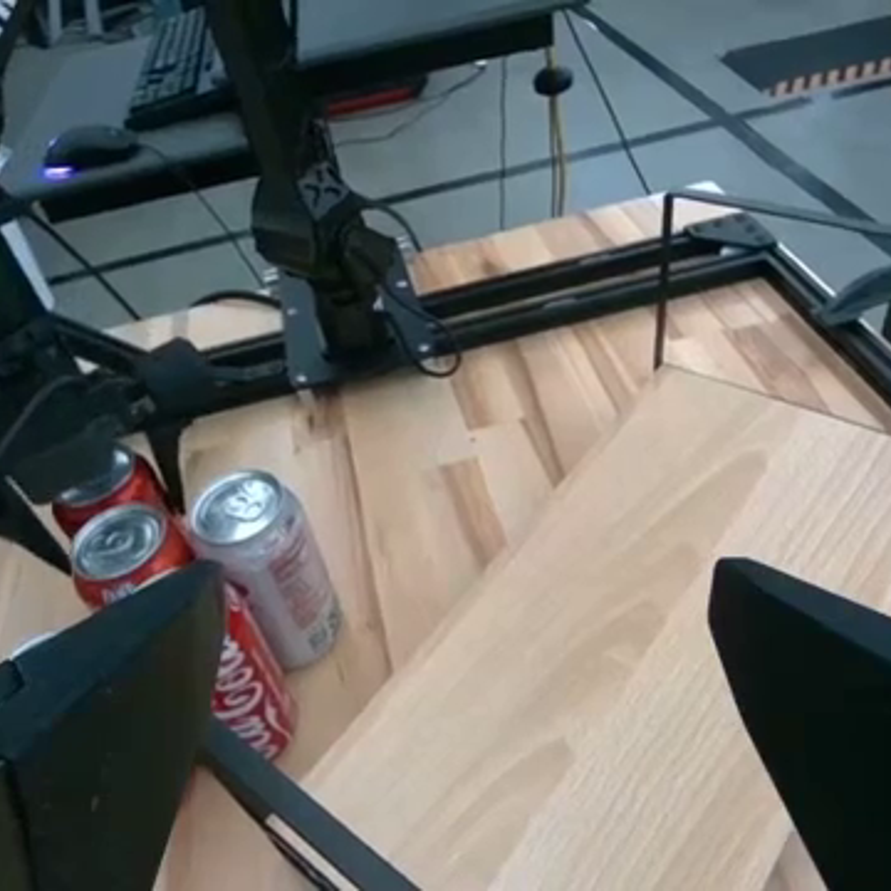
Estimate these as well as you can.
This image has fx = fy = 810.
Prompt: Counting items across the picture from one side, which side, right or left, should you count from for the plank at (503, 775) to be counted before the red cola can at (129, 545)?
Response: right

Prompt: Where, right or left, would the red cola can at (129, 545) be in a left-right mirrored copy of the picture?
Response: right

